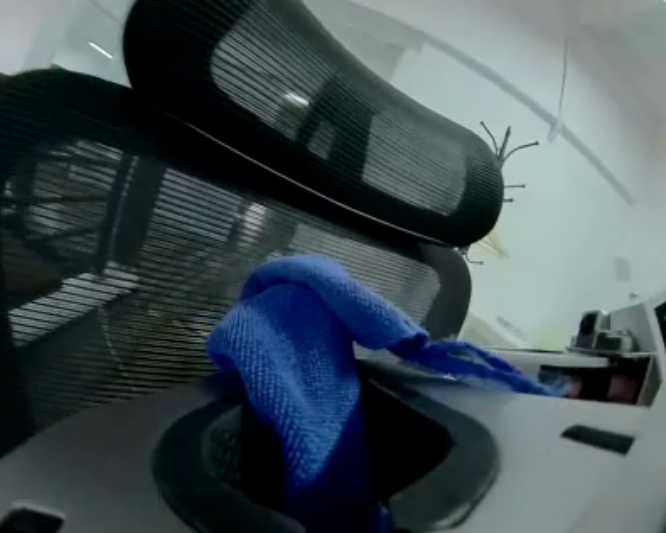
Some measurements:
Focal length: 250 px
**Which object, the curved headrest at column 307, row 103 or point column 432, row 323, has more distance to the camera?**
Point column 432, row 323

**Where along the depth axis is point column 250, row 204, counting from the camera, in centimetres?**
16.6 cm

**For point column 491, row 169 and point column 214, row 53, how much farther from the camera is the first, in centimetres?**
14.4 cm

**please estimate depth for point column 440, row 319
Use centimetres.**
34.7 cm

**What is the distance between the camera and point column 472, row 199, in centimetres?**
25.4 cm

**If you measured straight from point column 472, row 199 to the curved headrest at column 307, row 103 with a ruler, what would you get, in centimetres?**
20.0 cm

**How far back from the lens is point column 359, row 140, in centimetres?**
20.1 cm

